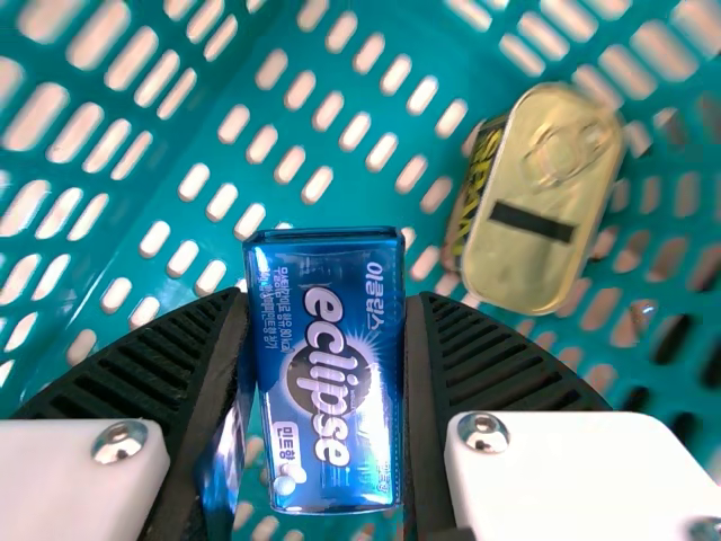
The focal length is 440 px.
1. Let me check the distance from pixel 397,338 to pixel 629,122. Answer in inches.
Somewhere around 6.5 inches.
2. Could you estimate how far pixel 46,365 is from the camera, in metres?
About 0.234 metres.
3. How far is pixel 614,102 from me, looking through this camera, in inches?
Approximately 7.7 inches.
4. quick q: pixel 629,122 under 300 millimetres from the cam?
Yes
